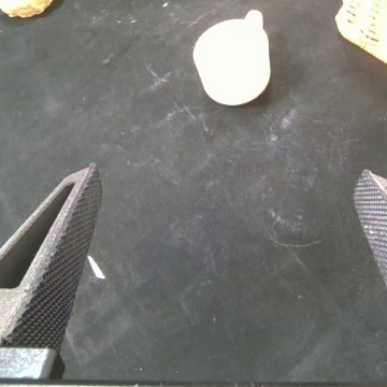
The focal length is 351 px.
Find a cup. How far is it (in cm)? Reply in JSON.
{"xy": [234, 64], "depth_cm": 25.1}
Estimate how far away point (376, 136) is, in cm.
24.5
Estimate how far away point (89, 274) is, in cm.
26.0
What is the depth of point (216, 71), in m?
0.255
